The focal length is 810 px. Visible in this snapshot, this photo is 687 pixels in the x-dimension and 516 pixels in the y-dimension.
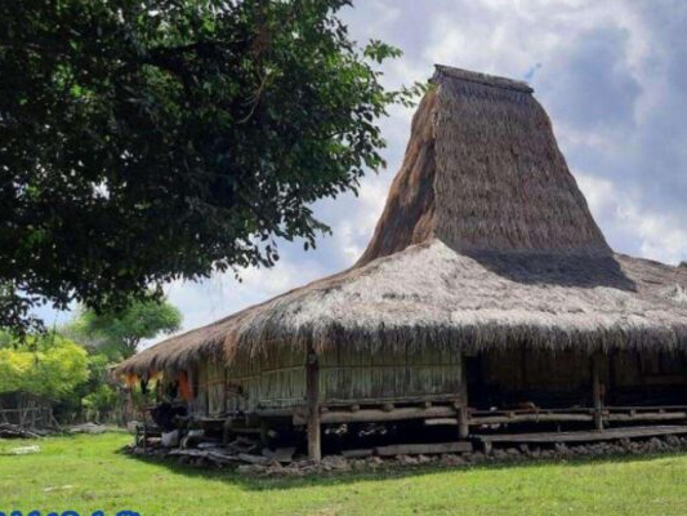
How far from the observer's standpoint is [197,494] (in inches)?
421

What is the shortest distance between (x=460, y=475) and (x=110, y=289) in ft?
20.7

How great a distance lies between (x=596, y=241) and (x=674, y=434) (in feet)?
17.2

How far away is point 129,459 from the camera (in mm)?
18325

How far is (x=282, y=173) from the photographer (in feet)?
21.3

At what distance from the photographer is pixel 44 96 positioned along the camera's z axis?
20.4 ft

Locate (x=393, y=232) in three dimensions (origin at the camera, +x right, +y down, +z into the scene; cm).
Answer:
(118, -59, 1899)

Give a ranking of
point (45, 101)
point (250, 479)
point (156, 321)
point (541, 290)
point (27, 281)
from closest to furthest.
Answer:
1. point (45, 101)
2. point (27, 281)
3. point (250, 479)
4. point (541, 290)
5. point (156, 321)

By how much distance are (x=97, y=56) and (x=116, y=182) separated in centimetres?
96

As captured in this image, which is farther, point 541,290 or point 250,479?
point 541,290

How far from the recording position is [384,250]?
62.0 feet

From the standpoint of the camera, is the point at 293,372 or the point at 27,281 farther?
the point at 293,372

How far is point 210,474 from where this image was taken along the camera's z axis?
13.6 metres

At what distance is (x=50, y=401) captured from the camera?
36854mm

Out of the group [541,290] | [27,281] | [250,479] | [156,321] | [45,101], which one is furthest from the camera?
[156,321]

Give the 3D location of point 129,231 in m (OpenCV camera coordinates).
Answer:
(-1.71, -0.21, 6.49)

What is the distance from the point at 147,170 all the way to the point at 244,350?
7.59 metres

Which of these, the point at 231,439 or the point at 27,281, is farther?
the point at 231,439

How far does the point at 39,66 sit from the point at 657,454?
1209cm

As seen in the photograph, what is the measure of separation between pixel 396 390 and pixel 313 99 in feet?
26.5

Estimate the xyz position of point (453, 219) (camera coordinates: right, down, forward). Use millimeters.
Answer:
(2347, -815, 17400)

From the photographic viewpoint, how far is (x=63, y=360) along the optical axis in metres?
36.0

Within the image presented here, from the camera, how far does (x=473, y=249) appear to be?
17058 millimetres
